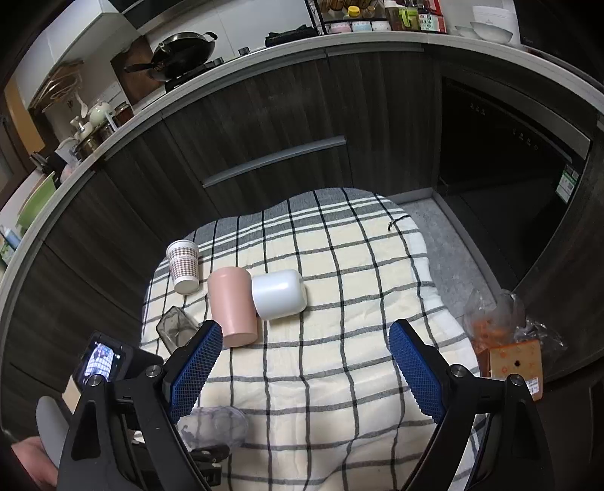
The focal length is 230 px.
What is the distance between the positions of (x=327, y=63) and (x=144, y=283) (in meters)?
1.122

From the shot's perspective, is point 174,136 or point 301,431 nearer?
point 301,431

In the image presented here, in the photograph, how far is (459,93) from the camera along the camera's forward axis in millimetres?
478

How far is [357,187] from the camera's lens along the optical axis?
0.951 meters

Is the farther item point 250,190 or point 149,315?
point 250,190

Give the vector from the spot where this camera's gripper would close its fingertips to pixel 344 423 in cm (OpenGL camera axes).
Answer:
(4.7, -16.3, -10.1)

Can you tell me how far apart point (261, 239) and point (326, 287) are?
17.9 centimetres

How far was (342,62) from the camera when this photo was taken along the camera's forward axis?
538mm

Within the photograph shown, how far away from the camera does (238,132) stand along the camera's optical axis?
704 millimetres

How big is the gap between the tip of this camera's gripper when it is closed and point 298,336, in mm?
205

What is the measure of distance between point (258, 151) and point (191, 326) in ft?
2.186

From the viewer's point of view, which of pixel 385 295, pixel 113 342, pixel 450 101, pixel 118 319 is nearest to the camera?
pixel 113 342

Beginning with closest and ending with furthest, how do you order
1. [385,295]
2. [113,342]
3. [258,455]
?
1. [113,342]
2. [258,455]
3. [385,295]

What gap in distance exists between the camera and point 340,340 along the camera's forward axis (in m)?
0.302

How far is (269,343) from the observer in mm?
324

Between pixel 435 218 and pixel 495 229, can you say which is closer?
pixel 495 229

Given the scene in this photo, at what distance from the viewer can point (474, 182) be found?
2.023 feet

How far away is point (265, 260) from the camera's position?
42.3 cm

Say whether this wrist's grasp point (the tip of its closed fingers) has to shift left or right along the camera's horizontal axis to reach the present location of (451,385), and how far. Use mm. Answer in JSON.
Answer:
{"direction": "right", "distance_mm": 51}

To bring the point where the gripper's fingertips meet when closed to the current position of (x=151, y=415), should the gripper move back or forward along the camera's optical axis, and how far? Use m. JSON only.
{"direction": "back", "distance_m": 0.082}

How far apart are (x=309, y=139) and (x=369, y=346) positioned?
735 mm

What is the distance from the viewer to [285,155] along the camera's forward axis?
80.0 cm

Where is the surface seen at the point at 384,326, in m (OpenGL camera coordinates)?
(0.108, -0.090, -0.296)

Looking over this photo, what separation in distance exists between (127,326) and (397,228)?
3.185ft

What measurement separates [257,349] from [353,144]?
0.783m

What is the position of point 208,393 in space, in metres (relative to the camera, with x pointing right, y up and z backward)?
(-0.147, -0.204, -0.290)

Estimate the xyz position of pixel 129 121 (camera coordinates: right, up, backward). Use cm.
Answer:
(-62.9, 49.6, -54.0)
